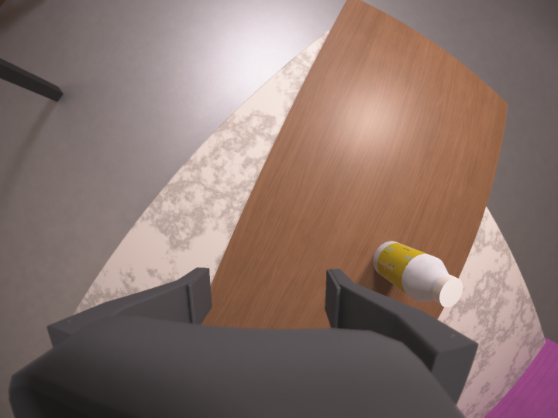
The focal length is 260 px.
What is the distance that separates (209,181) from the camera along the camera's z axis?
330 millimetres

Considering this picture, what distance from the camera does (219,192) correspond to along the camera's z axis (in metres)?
0.332

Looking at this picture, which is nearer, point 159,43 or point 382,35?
point 382,35

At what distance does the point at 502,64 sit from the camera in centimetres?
104.5

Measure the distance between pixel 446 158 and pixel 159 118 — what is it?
1053 mm

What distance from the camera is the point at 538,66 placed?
1.058 m

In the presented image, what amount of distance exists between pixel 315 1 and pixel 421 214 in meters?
1.206

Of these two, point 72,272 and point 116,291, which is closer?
point 116,291

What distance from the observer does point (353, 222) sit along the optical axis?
0.339m

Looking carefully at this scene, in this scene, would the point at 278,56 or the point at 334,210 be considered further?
the point at 278,56

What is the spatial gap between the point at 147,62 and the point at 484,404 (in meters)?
1.739

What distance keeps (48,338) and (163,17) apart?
1.937 metres

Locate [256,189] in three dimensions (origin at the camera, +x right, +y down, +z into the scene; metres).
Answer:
(-0.029, -0.025, 0.331)

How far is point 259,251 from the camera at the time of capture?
33.6cm

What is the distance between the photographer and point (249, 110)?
0.327m

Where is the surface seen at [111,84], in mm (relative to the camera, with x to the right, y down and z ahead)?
(-796, -590, 970)

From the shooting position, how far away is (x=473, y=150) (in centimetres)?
34.2

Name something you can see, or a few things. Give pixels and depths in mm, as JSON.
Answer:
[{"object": "bottle", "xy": [417, 274], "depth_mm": 236}]
